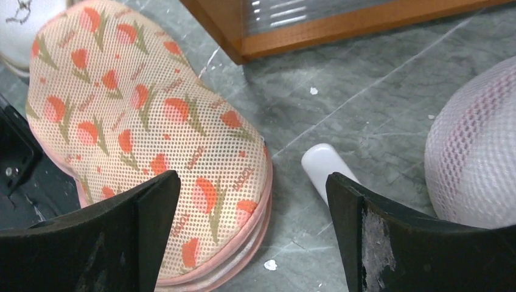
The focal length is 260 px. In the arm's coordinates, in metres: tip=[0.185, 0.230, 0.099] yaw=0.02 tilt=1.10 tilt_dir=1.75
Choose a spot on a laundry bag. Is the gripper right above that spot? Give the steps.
Laundry bag: at (140, 121)
Going straight down, the gripper lands at: (288, 186)
Gap right in the picture ≈ -0.127 m
Gap up in the picture ≈ 0.059 m
Picture right, in the arm's axes = (cos(yaw), sin(yaw)) = (cos(0.02), sin(0.02)) = (1.000, 0.020)
Picture up, in the arm's axes = (-sin(yaw), cos(yaw)) = (-0.020, 1.000)
Move = gap right × picture right + gap up × picture up = -0.127 × (1.000, 0.020) + 0.059 × (-0.020, 1.000) = (-0.128, 0.056) m
Target = tip + move = (0.185, 0.230) + (-0.128, 0.056) = (0.057, 0.286) m
Distance to move = √((-0.128)² + 0.056²) = 0.140 m
Lined up (within 0.02 m)? 0.140 ≥ 0.02, so no
